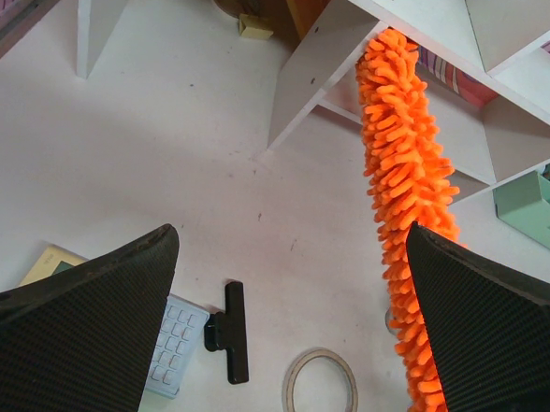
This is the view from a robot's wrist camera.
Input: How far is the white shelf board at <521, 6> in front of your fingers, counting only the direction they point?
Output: Around 11.4 inches.
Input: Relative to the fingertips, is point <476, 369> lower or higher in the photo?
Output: Lower.
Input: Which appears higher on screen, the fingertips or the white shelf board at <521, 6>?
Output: The white shelf board at <521, 6>.
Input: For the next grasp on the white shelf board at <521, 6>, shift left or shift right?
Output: Right.
